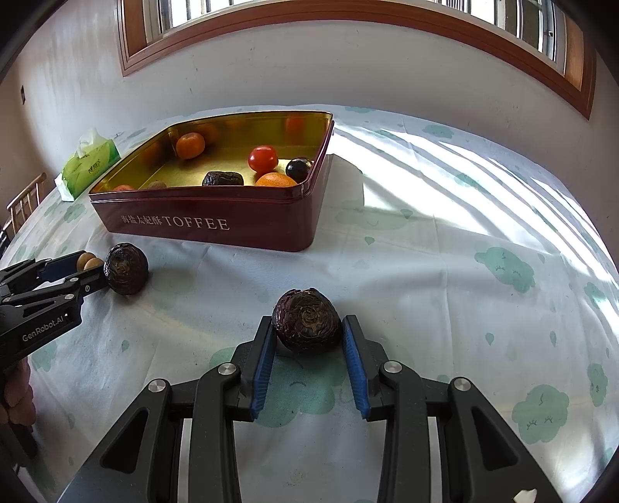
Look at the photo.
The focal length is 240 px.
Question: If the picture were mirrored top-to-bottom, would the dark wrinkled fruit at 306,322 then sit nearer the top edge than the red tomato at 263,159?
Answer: yes

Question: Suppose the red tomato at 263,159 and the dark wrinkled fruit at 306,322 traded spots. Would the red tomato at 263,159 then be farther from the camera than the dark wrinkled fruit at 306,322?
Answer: no

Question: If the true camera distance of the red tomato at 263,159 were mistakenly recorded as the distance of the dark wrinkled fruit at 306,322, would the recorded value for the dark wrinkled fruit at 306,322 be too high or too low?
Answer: too high

